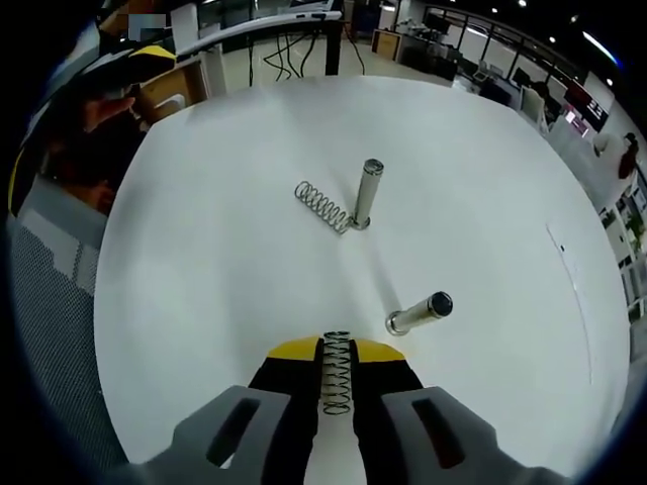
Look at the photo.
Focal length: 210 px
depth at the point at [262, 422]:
0.042 meters
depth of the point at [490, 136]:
0.285 meters
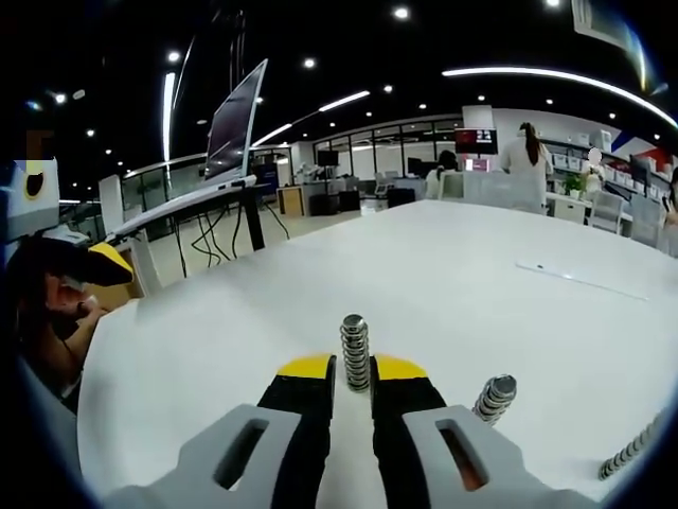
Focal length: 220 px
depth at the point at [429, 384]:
0.075 meters
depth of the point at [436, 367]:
0.144 meters
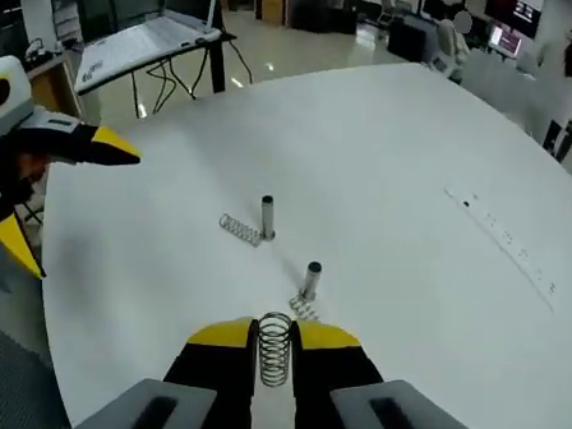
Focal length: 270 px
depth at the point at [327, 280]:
0.274 meters
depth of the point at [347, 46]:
3.642 meters
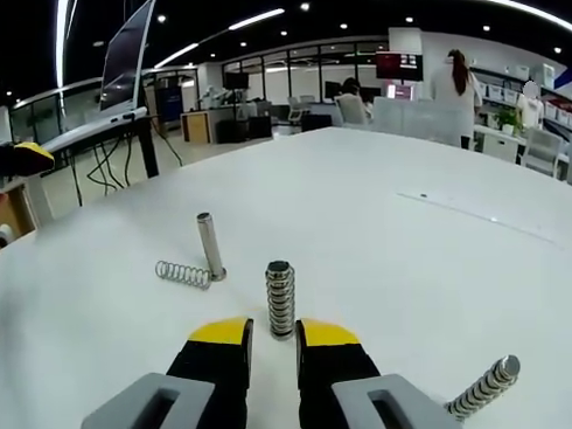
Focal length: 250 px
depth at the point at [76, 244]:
0.242 meters
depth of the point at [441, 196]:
0.342 meters
